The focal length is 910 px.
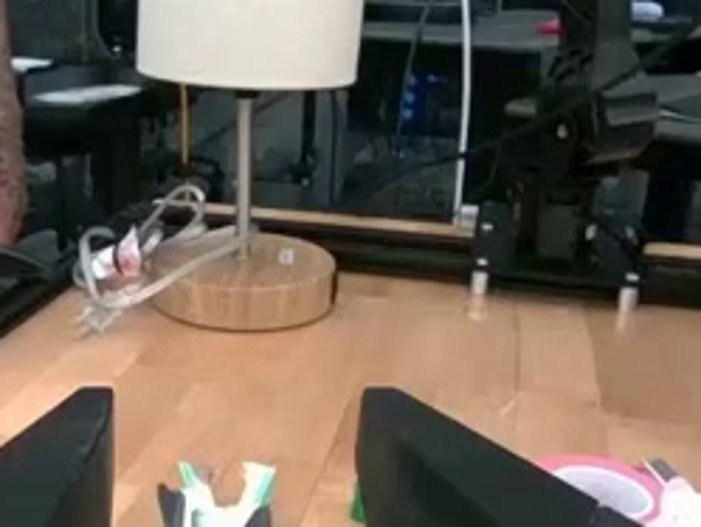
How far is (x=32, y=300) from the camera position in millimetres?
653

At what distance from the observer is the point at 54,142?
2241 millimetres

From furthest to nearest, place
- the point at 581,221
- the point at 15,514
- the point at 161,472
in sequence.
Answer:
the point at 581,221
the point at 161,472
the point at 15,514

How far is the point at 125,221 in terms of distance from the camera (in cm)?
73.3

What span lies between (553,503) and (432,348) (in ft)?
1.888

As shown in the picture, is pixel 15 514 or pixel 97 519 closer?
pixel 15 514

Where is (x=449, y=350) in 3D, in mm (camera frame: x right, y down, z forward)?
(63, 60, 651)

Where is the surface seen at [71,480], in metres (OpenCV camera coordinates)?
(-0.024, 0.019, 0.075)

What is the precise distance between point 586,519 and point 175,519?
33.5 centimetres

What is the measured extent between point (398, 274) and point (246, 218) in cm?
16.1

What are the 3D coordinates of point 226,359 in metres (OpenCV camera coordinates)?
(-0.084, 0.064, 0.605)

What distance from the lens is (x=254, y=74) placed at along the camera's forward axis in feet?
1.959

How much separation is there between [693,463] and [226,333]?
0.970ft

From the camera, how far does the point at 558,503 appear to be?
0.264ft

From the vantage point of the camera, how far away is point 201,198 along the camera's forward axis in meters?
0.739

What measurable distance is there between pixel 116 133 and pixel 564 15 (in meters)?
1.770

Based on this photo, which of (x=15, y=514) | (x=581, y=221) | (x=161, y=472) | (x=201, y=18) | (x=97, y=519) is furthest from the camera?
(x=581, y=221)

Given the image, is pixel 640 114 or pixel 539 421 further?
pixel 640 114

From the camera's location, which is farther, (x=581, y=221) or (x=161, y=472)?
(x=581, y=221)

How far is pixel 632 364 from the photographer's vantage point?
65.7 centimetres

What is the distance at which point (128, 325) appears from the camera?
0.642 m

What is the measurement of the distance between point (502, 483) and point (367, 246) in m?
0.744

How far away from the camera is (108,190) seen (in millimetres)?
2377
